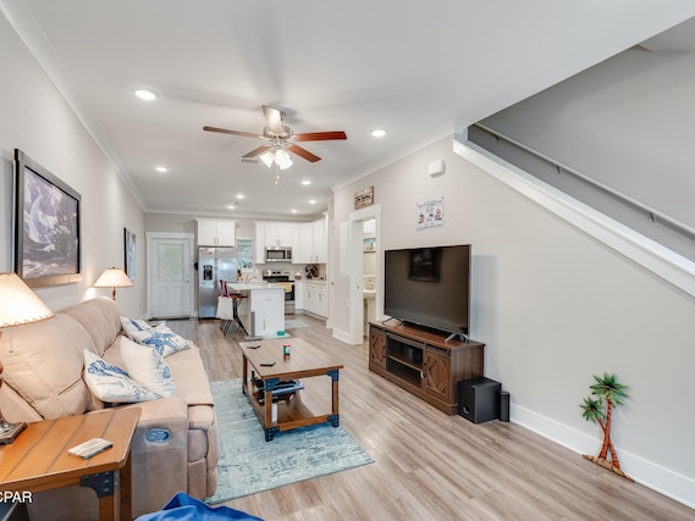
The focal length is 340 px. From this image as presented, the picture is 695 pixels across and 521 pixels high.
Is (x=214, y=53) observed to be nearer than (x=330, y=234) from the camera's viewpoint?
Yes

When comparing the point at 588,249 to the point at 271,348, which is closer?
the point at 588,249

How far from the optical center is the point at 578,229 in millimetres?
2553

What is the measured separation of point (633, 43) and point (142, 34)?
3.12 m

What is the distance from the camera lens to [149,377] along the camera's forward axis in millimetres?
2013

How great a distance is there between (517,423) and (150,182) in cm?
615

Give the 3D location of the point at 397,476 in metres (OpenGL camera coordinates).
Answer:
(0.31, -1.38, -2.17)

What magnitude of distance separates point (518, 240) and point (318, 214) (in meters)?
7.00

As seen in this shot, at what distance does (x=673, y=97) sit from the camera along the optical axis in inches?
112

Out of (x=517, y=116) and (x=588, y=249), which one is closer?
(x=588, y=249)

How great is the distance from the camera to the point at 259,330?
5.92m

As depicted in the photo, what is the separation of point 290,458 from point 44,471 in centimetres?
154

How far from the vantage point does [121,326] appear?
3168 millimetres

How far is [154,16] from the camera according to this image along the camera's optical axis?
6.23 ft

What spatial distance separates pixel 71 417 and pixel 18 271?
91 cm

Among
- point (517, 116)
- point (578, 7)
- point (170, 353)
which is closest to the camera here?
point (578, 7)

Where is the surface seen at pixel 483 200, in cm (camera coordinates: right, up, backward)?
(127, 57, -325)

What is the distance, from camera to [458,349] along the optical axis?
304 centimetres

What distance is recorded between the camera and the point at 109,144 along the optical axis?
3815mm

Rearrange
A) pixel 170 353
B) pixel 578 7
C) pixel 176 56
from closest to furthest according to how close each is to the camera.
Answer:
pixel 578 7, pixel 176 56, pixel 170 353

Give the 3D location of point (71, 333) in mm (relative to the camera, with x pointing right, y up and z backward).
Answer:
(-1587, -420, -1875)

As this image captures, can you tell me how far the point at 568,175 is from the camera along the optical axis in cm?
348

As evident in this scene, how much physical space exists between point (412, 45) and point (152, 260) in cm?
781
